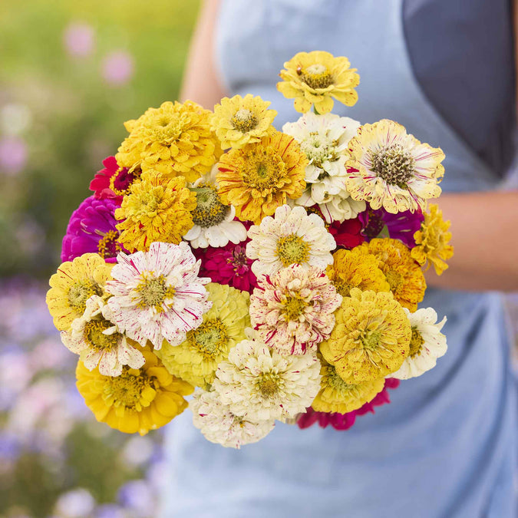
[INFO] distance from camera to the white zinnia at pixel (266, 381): 46 cm
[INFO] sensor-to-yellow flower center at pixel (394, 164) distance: 46 cm
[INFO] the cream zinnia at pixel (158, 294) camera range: 44 cm
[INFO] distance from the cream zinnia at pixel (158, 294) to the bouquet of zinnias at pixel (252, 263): 6 cm
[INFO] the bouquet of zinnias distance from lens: 47 cm
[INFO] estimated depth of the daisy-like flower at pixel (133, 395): 48 cm
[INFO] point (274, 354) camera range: 45 cm
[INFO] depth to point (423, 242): 48 cm
